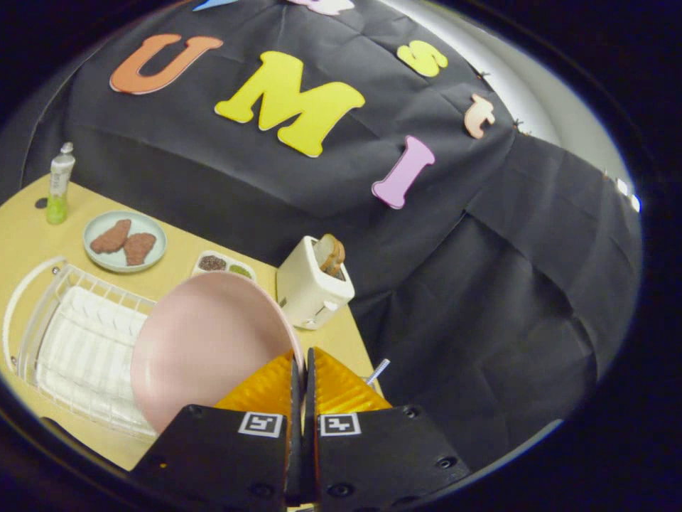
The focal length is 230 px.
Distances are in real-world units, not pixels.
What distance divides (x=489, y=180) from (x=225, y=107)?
3.726ft

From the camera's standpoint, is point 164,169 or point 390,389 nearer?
point 164,169

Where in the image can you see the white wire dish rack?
[73,341]

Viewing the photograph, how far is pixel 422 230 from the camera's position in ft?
3.09

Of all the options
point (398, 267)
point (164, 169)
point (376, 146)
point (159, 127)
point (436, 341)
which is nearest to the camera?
point (159, 127)

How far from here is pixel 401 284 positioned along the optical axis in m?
1.08

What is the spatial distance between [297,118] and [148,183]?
484 mm

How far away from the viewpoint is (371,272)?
3.236ft

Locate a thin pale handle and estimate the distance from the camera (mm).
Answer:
(379, 370), 381 mm

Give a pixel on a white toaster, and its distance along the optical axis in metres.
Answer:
(311, 288), 0.499 metres

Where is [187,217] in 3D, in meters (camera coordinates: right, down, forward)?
(-0.465, -0.143, 0.578)

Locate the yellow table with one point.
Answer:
(10,242)

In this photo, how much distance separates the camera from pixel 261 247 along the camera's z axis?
0.74 meters

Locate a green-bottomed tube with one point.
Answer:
(59, 183)

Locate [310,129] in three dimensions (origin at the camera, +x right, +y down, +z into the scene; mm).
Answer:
(-71, -419, 562)

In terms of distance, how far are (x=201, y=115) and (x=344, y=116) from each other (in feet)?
1.35

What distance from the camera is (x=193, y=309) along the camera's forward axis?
7.79 inches

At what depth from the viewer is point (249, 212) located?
65.3 cm

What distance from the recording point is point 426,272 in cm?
100.7

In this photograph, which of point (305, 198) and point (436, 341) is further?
point (436, 341)

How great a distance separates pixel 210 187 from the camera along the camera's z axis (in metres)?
0.56

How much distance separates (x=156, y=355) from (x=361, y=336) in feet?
3.46

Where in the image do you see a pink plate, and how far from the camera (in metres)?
[200,341], 0.185 metres
